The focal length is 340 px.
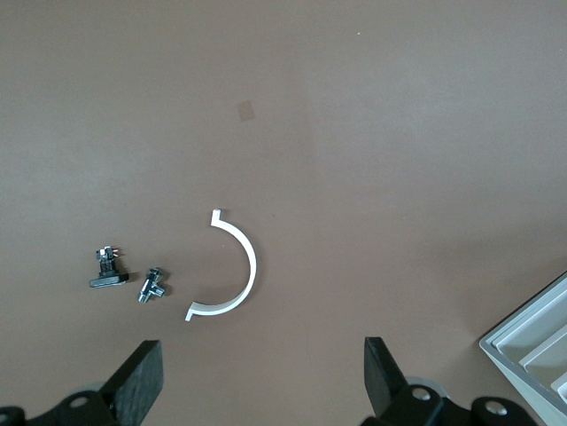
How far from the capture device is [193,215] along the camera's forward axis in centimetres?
57.1

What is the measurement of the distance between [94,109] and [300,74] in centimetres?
33.7

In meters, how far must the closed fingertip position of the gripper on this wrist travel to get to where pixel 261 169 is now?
0.422

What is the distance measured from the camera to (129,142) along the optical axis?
21.90 inches

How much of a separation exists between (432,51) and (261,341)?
0.554 m

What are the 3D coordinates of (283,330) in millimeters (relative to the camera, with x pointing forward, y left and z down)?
(596, 4, 197)

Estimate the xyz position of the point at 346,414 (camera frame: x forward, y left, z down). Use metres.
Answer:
(0.617, -0.110, 0.356)

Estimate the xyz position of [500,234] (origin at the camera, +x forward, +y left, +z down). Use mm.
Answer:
(574, -361, 30)

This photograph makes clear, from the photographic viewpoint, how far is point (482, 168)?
56.1cm

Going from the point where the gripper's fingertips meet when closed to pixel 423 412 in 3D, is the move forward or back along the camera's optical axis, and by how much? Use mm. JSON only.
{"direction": "back", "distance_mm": 69}

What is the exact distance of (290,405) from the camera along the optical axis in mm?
614

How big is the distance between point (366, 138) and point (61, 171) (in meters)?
0.503

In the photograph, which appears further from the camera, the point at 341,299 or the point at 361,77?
the point at 341,299

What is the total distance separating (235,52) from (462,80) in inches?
14.36

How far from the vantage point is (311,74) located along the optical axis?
0.543 metres

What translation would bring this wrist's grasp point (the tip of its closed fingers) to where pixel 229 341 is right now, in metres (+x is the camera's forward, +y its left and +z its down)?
(0.434, 0.088, 0.155)

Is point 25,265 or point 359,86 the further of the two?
point 25,265

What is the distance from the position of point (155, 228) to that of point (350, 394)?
44.9 centimetres

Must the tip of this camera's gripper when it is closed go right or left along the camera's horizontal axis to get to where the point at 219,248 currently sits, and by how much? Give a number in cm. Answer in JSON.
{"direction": "left", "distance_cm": 10.2}

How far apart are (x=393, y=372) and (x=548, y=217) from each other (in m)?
0.608

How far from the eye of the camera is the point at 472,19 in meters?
0.532

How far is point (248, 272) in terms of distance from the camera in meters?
0.583

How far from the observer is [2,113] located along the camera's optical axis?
1.804 feet

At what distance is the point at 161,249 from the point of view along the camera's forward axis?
578mm
